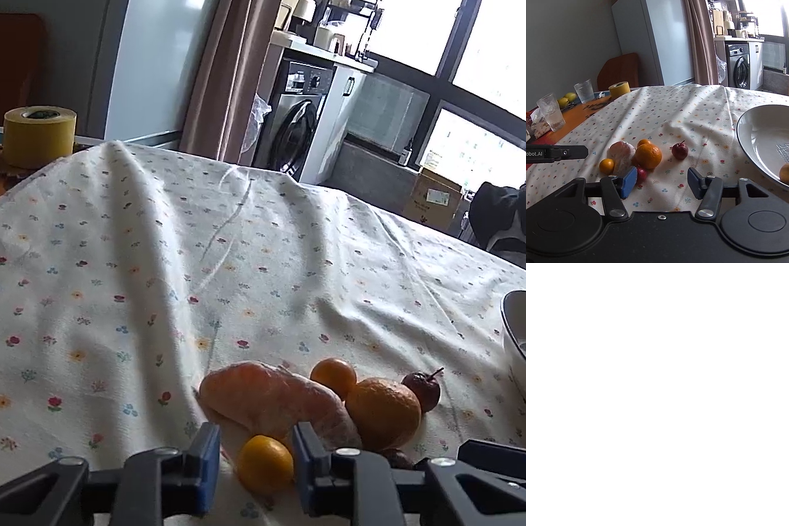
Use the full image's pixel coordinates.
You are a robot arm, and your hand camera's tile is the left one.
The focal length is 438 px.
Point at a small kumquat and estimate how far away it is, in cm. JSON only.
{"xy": [265, 463], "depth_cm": 17.3}
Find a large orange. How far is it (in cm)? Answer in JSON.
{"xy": [383, 412], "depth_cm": 20.1}
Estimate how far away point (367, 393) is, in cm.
20.7
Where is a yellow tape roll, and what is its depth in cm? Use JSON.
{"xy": [39, 137], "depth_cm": 35.9}
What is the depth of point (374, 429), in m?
0.200
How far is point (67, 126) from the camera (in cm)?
37.8
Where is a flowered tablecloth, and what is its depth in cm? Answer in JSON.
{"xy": [122, 266], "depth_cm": 27.9}
